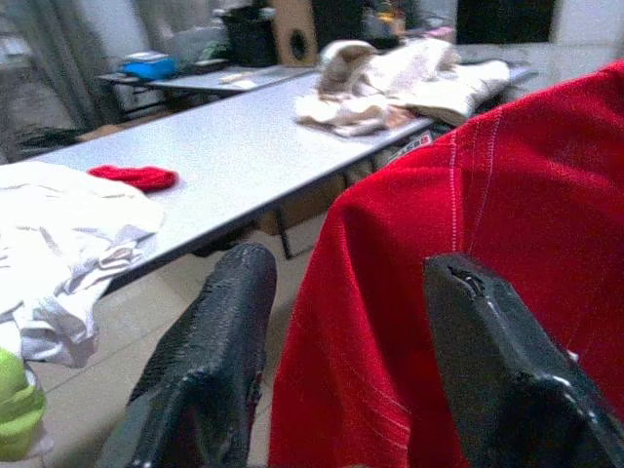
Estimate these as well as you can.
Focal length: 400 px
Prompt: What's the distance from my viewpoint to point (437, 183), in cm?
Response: I'd estimate 11.6 cm.

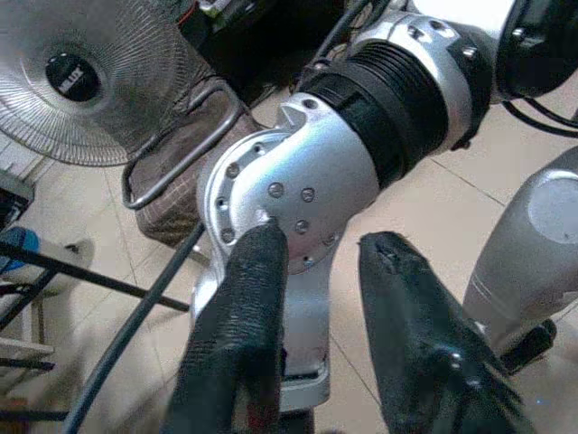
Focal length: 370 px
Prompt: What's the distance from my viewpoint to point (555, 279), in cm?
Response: I'd estimate 31.5 cm.

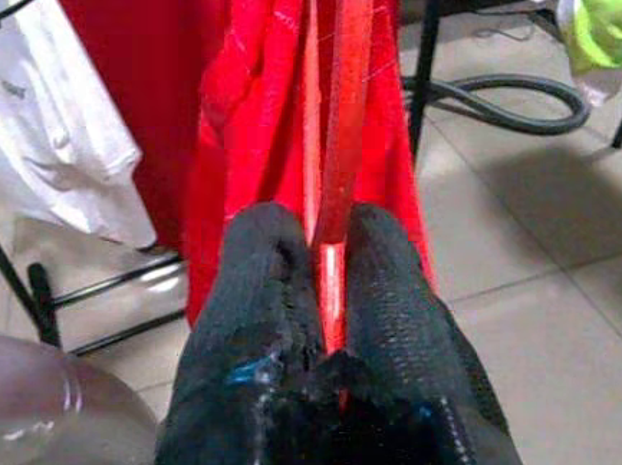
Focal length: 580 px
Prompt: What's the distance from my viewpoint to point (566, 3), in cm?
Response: I'd estimate 59.4 cm.

